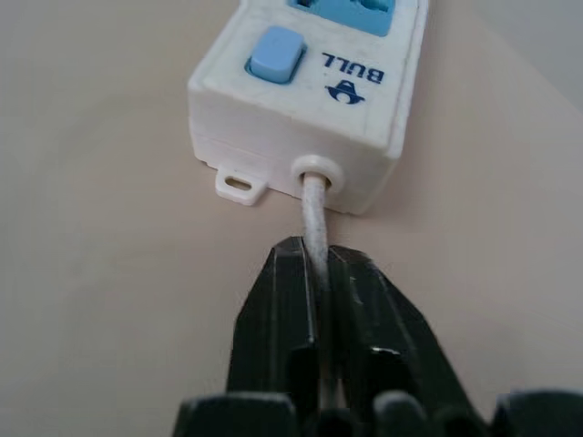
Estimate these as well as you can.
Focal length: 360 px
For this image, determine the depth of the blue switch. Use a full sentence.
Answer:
From the viewpoint of this photo, the blue switch is 4.0 inches away.
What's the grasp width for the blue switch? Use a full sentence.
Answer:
The blue switch is roughly 0.5 inches across.
